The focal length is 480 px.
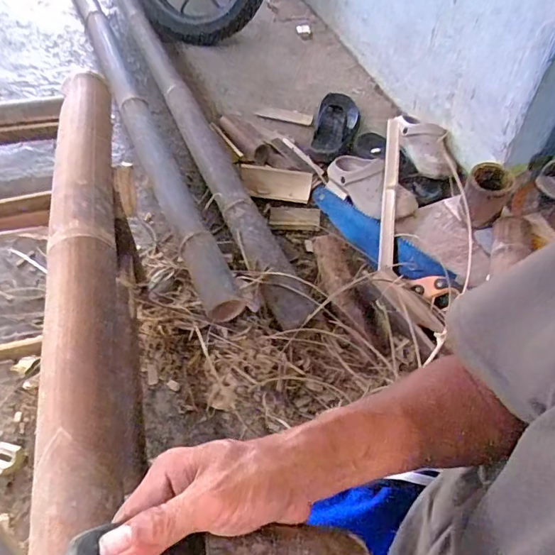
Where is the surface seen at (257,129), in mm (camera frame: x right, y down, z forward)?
(-49, -374, 1219)

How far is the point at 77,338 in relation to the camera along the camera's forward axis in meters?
0.502

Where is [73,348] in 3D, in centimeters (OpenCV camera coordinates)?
(-20.9, 7.2, 49.4)

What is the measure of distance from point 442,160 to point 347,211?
248mm

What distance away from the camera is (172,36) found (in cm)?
142.9

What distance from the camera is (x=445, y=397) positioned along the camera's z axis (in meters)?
0.377

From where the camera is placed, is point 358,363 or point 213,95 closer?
point 358,363

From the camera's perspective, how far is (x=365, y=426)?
0.349 m

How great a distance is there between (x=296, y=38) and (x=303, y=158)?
0.516 meters

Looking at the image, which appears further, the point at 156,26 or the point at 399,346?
the point at 156,26

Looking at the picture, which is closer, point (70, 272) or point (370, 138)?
point (70, 272)

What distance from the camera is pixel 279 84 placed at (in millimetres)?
1369

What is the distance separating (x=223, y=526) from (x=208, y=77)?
1.308 m

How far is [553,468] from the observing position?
0.885ft

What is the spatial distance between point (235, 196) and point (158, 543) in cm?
81.9

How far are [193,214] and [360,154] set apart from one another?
17.49 inches

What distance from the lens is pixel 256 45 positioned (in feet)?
4.814

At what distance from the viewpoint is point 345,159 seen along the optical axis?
1142 mm

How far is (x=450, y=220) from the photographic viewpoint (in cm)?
102.6

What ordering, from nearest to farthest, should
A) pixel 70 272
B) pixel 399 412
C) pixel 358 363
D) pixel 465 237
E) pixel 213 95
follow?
pixel 399 412
pixel 70 272
pixel 358 363
pixel 465 237
pixel 213 95

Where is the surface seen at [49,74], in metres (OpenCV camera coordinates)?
(-0.669, -0.596, 1.413)

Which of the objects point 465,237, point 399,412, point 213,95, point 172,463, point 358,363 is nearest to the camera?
point 172,463

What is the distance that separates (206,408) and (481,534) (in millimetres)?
556
